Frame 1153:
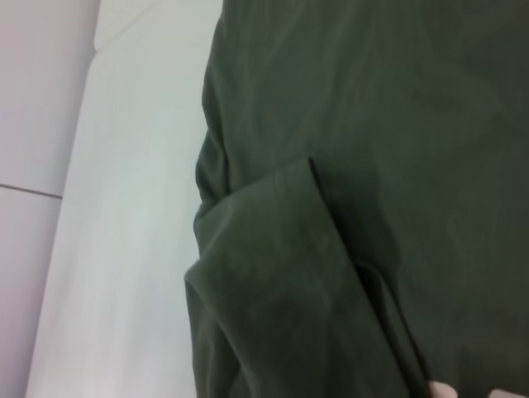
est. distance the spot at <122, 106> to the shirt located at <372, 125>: 38.4 centimeters.
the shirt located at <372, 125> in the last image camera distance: 24.5 centimeters.
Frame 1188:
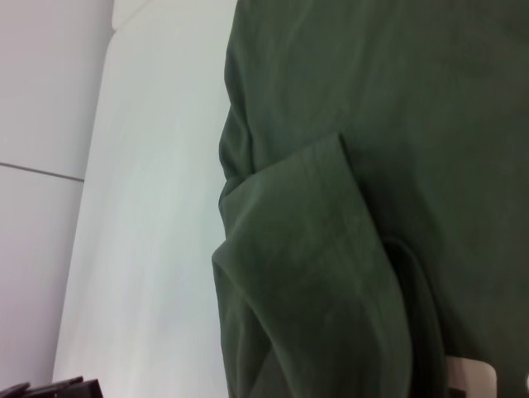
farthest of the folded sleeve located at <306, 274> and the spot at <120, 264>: The spot at <120, 264>.
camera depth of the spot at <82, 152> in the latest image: 68.9 centimeters.
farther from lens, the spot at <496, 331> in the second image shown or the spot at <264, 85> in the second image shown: The spot at <264, 85> in the second image shown.
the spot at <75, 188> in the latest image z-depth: 68.3 centimeters.
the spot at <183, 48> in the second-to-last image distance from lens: 45.5 centimeters.
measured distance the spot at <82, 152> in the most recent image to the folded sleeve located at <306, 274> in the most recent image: 54.9 centimeters.
